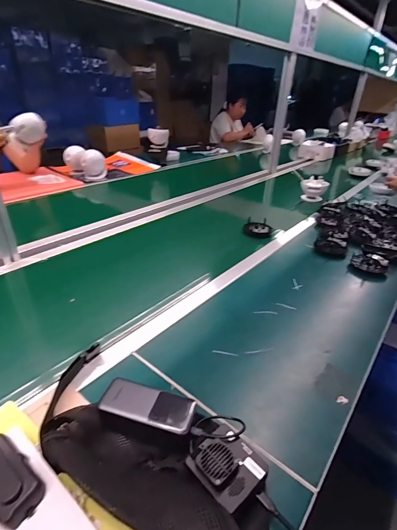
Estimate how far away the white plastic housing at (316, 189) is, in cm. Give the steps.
Edge pixels: (300, 185), (329, 185)
True size ≈ 13.4 cm
Apparent size = 329 - 300 = 29 px
Focal length ≈ 310 px
Distance = focal length × true size / apparent size = 310 × 13.4 / 29 = 143.2 cm
